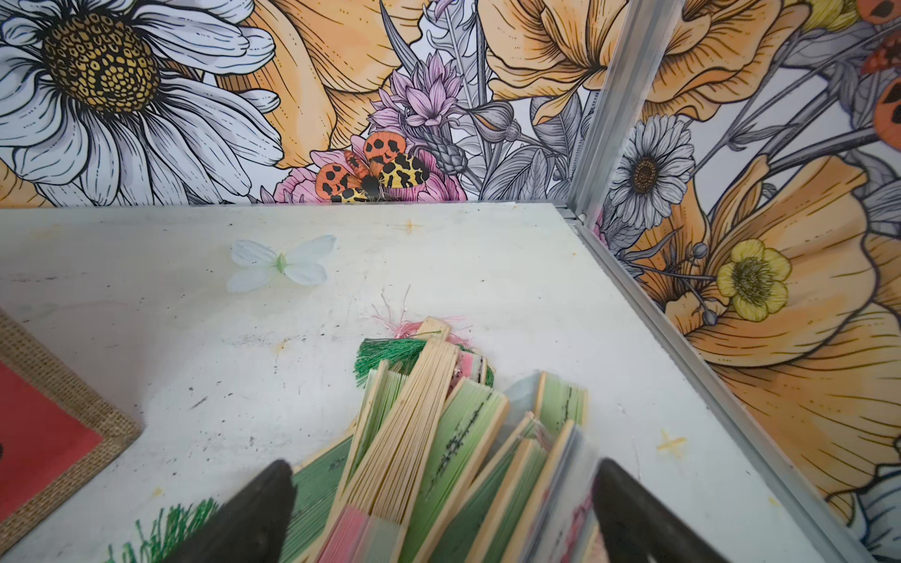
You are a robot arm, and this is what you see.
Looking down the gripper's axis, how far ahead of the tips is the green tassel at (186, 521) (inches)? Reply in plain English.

Roughly 1.2 inches.

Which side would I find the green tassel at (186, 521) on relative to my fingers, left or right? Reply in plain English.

That's left.

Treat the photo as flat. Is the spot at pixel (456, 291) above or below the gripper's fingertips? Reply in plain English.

The spot at pixel (456, 291) appears above the gripper's fingertips in the photo.

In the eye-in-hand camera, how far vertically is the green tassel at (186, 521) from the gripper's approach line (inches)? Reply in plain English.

Moving 3.2 inches down aligns it.

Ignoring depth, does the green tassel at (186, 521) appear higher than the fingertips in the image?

No.

